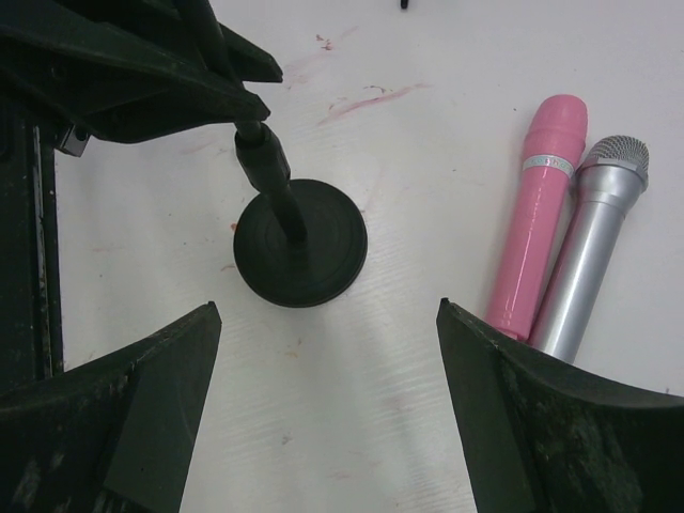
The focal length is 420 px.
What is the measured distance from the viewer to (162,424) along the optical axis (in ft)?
0.34

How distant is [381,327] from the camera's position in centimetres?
32.4

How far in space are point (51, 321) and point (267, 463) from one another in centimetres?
21.6

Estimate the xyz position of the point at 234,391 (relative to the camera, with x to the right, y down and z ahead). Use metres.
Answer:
(-0.083, 0.100, 0.315)

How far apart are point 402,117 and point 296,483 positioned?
0.32 meters

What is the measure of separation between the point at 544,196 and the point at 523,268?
61 mm

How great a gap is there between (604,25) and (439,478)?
0.44 metres

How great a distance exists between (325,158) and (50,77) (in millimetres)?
238

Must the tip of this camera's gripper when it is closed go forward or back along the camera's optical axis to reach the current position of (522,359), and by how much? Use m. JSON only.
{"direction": "back", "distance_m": 0.057}

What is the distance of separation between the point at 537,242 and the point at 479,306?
6.4cm

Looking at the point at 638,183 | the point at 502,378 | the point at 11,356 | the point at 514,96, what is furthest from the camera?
the point at 514,96

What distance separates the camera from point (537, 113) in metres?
0.35

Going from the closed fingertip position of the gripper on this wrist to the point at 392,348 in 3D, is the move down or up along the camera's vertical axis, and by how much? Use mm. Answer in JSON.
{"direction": "down", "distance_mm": 49}

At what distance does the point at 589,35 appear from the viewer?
1.324ft

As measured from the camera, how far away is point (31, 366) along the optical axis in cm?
33.1

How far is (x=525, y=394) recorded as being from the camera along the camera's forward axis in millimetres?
79

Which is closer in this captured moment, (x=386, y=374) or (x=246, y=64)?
(x=246, y=64)

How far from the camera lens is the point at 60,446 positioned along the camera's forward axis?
66mm

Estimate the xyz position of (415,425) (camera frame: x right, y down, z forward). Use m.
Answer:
(0.050, 0.119, 0.299)

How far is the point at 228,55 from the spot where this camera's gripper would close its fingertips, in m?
0.11

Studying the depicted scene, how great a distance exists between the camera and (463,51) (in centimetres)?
40.6

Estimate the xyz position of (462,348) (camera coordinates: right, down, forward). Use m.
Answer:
(0.033, 0.026, 0.119)

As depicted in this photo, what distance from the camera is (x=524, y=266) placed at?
301mm

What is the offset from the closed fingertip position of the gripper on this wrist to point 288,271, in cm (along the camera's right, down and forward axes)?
(-3.8, -0.9, 17.8)

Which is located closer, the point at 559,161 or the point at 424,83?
the point at 559,161

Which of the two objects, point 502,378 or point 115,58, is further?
point 115,58

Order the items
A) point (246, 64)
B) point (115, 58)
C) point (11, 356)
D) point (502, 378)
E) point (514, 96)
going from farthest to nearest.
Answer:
point (514, 96) > point (11, 356) > point (246, 64) > point (115, 58) > point (502, 378)
